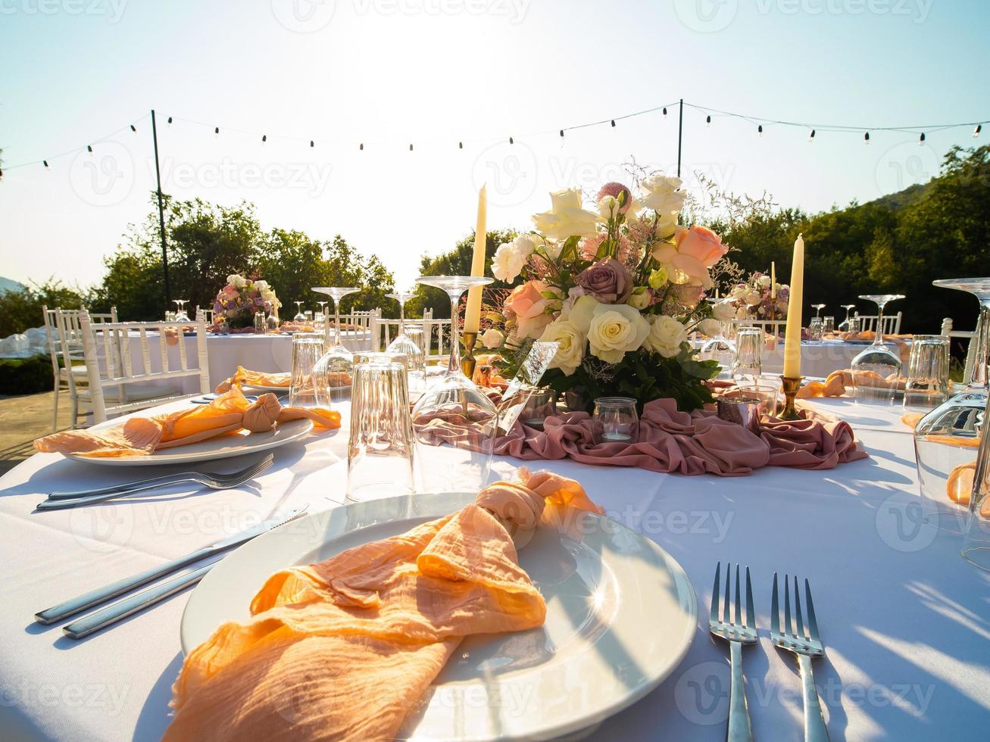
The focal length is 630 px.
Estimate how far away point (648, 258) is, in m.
0.731
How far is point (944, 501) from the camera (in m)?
0.530
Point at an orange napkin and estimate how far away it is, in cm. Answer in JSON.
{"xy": [183, 425], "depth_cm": 66.6}
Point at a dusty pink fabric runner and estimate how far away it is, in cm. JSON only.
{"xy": [673, 444], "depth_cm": 63.1}
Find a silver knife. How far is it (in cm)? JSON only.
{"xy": [155, 574], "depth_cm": 40.7}
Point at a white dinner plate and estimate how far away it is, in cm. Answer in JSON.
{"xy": [209, 445], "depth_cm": 67.2}
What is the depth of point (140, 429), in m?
0.648
